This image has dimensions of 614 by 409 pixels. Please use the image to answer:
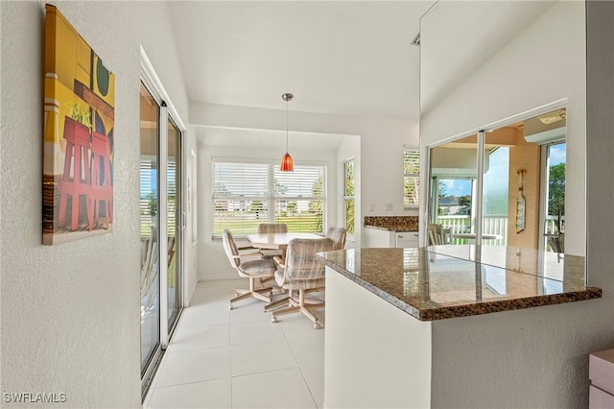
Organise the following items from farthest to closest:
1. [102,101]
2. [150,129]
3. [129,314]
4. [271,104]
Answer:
[271,104]
[150,129]
[129,314]
[102,101]

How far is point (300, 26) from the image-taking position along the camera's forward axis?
2.47 m

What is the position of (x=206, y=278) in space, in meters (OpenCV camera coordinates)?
(-1.49, 1.10, 4.54)

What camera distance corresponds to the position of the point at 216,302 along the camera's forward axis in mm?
3576

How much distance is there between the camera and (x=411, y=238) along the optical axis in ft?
12.8

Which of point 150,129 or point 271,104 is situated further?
point 271,104

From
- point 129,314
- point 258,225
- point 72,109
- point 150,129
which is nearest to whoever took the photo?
point 72,109

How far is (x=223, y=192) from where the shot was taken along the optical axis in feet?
15.4

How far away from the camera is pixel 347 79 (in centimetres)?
330

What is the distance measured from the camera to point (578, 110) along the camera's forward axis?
102 cm

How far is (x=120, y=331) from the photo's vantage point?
133 cm

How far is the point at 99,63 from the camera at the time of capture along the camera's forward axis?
3.42ft

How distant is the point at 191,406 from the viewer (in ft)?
5.82

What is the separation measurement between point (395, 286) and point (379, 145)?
3.63 m

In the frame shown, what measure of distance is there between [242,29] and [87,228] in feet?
7.07

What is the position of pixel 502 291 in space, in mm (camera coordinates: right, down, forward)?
(583, 259, 911)

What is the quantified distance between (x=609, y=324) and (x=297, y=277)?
2298mm

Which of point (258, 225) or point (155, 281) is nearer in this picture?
point (155, 281)

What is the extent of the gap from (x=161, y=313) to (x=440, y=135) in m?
2.42

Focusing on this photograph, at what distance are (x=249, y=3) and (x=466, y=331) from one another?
2434 mm

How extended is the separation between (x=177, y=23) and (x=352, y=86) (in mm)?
1870

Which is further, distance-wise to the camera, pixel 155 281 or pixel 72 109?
pixel 155 281

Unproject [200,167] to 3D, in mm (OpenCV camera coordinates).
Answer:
(-1589, -554, 4574)
